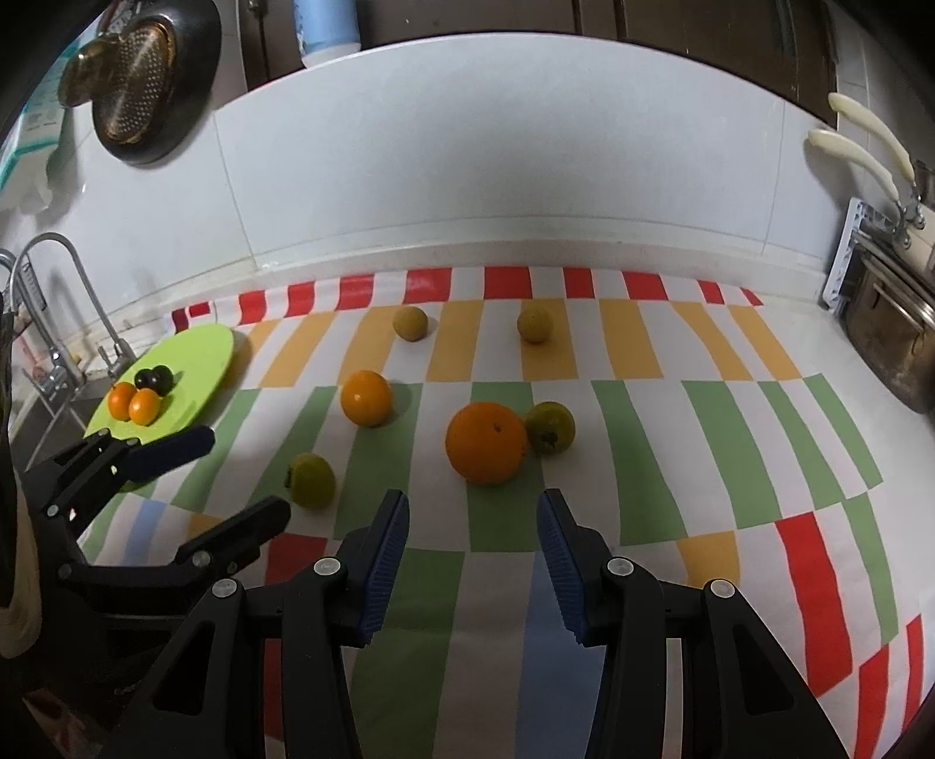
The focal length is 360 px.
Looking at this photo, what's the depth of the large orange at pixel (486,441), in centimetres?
16.3

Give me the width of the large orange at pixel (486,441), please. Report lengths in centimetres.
3.8

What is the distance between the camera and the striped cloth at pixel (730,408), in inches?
7.9

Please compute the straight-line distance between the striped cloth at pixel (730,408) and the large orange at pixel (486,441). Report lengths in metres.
0.173

